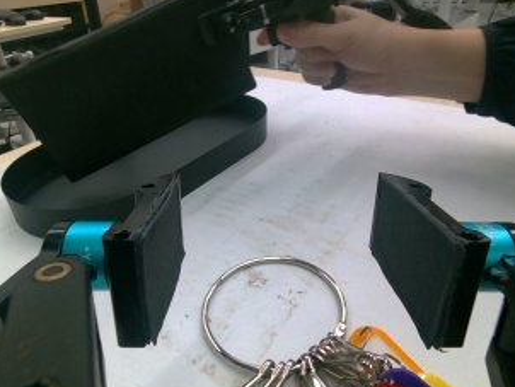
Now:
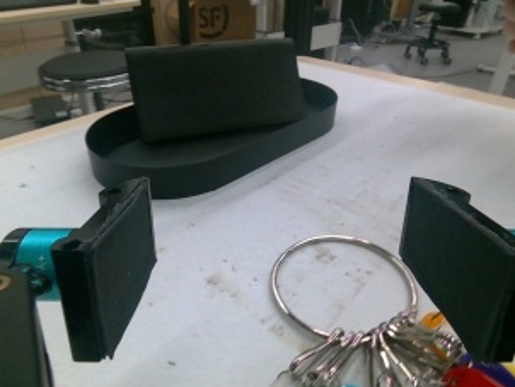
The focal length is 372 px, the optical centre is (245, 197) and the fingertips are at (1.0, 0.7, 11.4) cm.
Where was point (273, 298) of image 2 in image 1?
[205, 335]
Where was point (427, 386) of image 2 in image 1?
out of view
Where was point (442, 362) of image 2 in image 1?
[367, 382]
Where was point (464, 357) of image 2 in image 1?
[387, 374]
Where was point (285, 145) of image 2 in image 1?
[217, 165]
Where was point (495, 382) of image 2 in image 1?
out of view
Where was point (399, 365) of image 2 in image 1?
out of view
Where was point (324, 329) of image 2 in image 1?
[256, 362]
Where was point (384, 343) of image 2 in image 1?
[313, 369]
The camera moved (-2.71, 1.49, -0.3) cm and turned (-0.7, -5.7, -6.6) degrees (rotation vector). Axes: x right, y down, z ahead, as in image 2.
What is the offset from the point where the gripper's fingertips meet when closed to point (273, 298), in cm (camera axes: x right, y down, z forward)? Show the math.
Match in image 1: (205, 335)
Lens distortion: small
Without the rotation = (205, 335) rotated by (0.7, 5.7, 6.6) degrees = (227, 325)
Disparity in x = 227 - 273 = -46 px
Pixels from centre = 227 - 245 = -18 px
Depth = (focal length * move right - pixels from centre * move ahead) / disparity = (372 * (-2.71) - (-18) * (-0.3)) / (-46) = (-1008.12 - 5.4) / (-46) = -1013.52 / (-46) = 22.0 cm
Right of the camera = (x - centre x) * depth / focal length = (273 - 245) * 22.0 / 372 = 1.7 cm
Down from the camera = (y - centre y) * depth / focal length = (298 - 197) * 22.0 / 372 = 6.0 cm
From the fingertips = (right, down, depth) - fingertips = (1.7, 6.0, 22.0) - (1.0, 0.7, 11.4) = (0.7, 5.3, 10.6) cm
Would closing now pinch that exact spot? no
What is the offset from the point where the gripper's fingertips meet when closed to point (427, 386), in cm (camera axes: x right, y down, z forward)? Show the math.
Match in image 1: out of view, so can't triangulate
Depth by eye ~ 16.5 cm
Right of the camera = (x - centre x) * depth / focal length = (427 - 245) * 16.5 / 372 = 8.1 cm
Down from the camera = (y - centre y) * depth / focal length = (386 - 197) * 16.5 / 372 = 8.4 cm
From the fingertips = (right, down, depth) - fingertips = (8.1, 8.4, 16.5) - (1.0, 0.7, 11.4) = (7.1, 7.7, 5.1) cm
Would closing now pinch that exact spot? no
